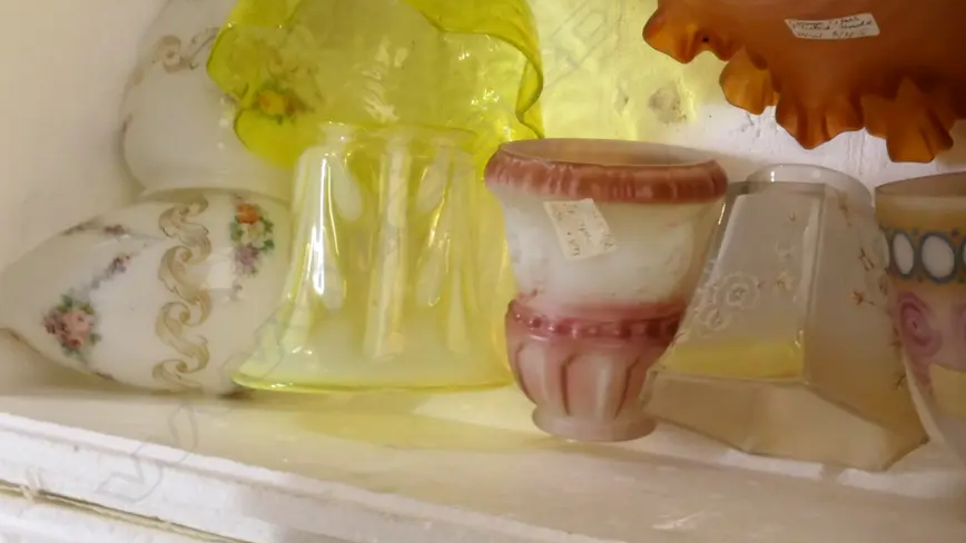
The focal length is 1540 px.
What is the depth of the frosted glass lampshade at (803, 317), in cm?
67.7
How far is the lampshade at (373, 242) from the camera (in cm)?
64.5
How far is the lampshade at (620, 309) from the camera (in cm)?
71.4
